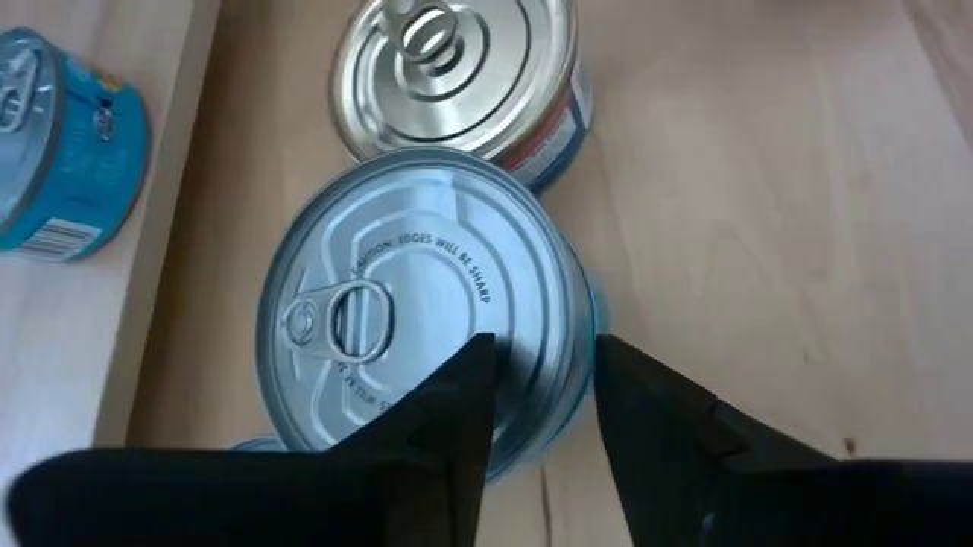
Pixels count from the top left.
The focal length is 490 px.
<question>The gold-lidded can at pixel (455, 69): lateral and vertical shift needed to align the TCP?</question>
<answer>You'd go 2 cm left and 6 cm up.</answer>
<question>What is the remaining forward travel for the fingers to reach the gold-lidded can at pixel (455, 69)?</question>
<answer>Around 5 cm forward.</answer>
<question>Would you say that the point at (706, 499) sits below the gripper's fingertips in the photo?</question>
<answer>Yes.</answer>
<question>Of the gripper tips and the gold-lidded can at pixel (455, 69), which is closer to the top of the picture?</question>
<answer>The gold-lidded can at pixel (455, 69) is nearer the top of the picture than the gripper tips.</answer>
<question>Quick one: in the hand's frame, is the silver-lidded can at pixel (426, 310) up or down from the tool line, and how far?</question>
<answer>Moving 1 cm up aligns it.</answer>
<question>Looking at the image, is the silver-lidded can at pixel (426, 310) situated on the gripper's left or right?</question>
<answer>Left, that's it.</answer>
